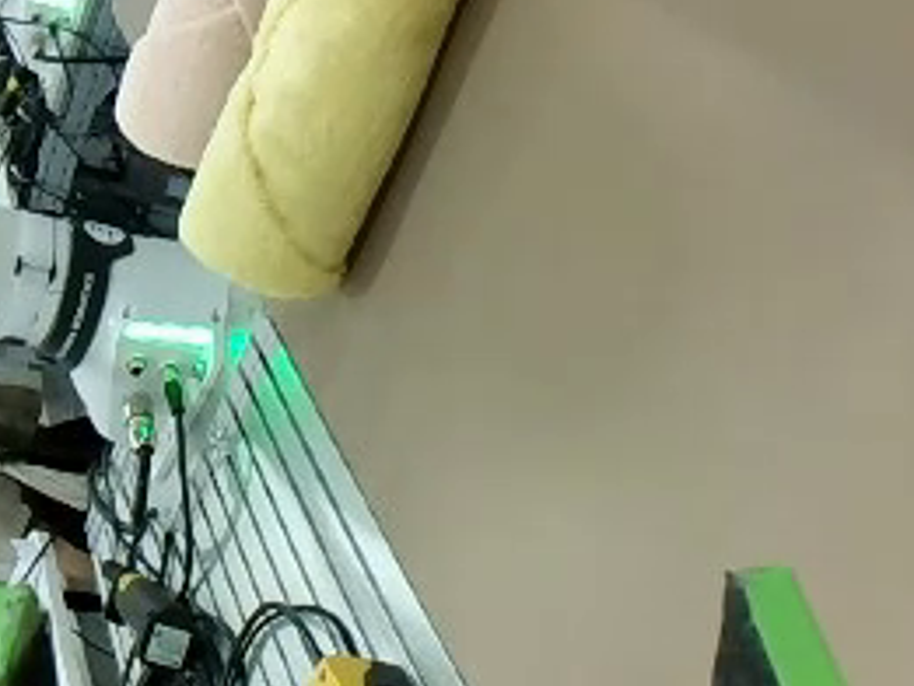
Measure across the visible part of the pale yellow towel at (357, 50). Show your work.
True size ≈ 7.8 cm
Edge pixels: (264, 12), (429, 80)
Size in pixels = sqrt((429 - 264)^2 + (80 - 12)^2) = 178 px
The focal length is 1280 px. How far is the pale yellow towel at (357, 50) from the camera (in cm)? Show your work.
Depth = focal length * true size / size in pixels = 1280 * 7.8 / 178 = 56.1 cm
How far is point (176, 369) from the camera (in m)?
1.060
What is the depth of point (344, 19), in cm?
51.7
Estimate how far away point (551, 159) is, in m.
0.459
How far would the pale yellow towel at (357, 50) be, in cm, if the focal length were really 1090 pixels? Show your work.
Depth = focal length * true size / size in pixels = 1090 * 7.8 / 178 = 47.8 cm
